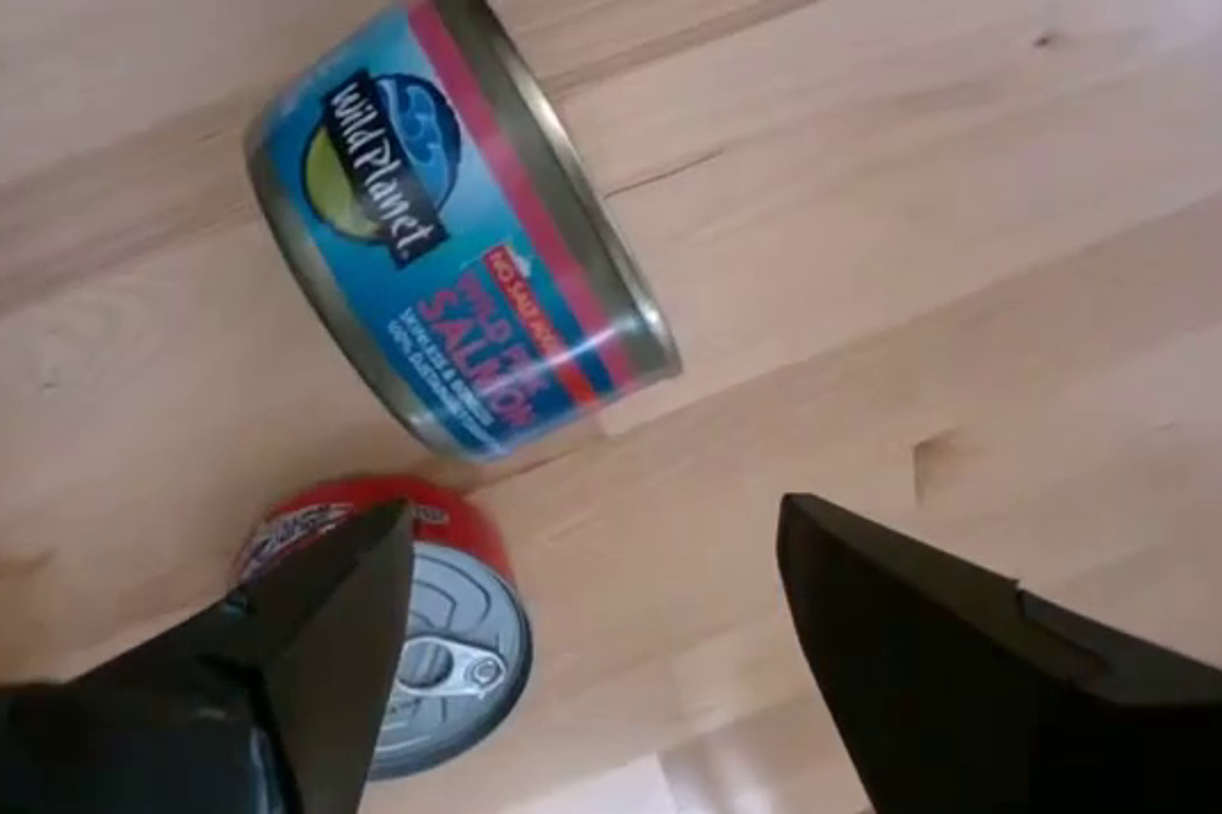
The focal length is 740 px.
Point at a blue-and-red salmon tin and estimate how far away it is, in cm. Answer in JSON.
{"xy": [461, 240], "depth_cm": 10.7}
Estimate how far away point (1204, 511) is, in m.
0.29
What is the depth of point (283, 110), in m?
0.12
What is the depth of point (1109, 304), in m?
0.23
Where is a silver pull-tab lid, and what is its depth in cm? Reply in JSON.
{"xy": [454, 605], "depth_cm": 19.8}
